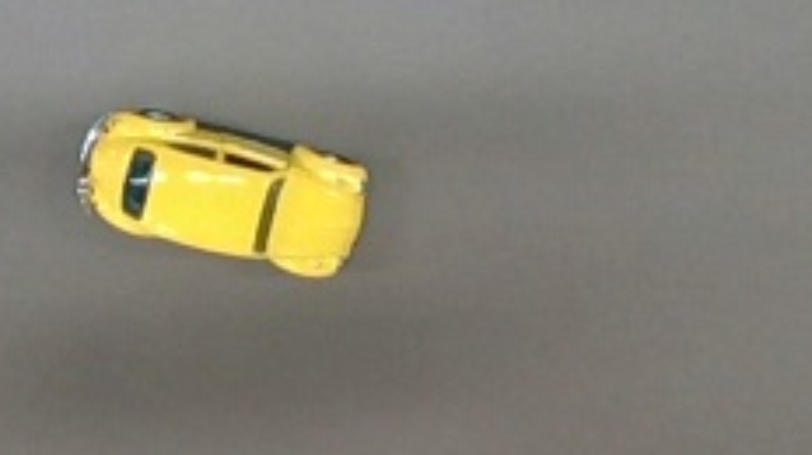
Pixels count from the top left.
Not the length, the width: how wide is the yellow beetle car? Close to 46 mm.
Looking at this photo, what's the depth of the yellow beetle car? About 498 mm from the camera.
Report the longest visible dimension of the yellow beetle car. Looks like 108 mm.
